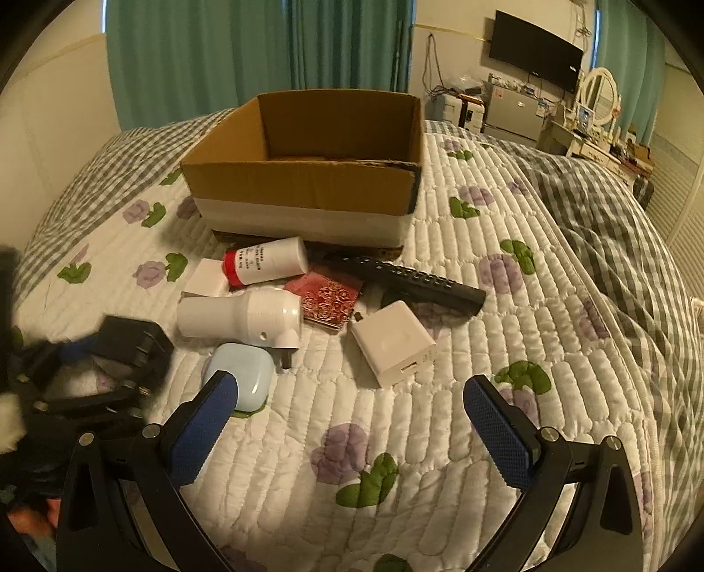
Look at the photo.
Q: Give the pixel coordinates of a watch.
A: no watch visible
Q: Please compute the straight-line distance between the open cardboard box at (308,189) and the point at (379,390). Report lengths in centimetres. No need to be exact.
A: 16cm
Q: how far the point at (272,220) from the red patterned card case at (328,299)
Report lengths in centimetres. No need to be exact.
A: 9cm
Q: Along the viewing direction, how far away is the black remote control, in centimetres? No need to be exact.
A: 22cm
